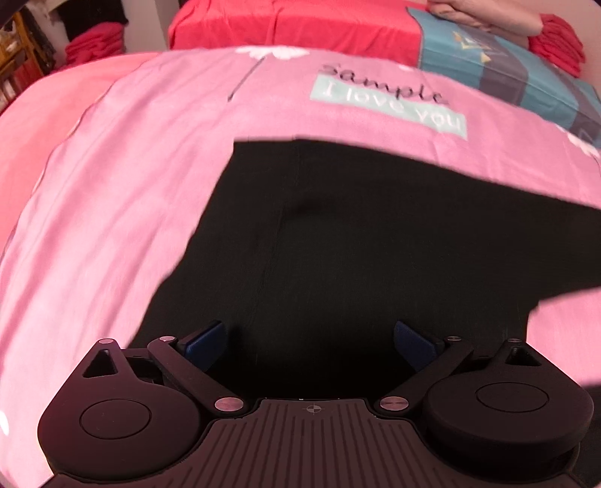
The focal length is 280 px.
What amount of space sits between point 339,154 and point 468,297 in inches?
6.61

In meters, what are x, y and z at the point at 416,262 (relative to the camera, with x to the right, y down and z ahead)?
(0.080, 0.006, 0.204)

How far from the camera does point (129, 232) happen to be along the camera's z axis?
0.686 feet

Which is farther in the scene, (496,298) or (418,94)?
(418,94)

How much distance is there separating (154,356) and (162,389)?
0.075 ft

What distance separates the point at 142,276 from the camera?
7.56 inches

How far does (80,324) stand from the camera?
166 millimetres

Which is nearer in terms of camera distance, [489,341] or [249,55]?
[489,341]

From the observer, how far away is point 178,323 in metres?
0.174

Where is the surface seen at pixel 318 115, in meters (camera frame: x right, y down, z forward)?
(0.008, -0.151, 0.277)

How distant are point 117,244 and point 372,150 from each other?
0.251 metres

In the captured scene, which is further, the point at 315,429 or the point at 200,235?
the point at 200,235

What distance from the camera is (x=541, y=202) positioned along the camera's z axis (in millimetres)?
241

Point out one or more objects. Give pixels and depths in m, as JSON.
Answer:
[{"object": "pink bedspread", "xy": [132, 188], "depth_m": 0.230}]

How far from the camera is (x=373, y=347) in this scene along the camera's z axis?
0.566 ft

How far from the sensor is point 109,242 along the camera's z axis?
0.665 ft

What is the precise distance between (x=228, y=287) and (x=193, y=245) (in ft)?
0.158

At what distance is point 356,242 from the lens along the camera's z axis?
20.9cm
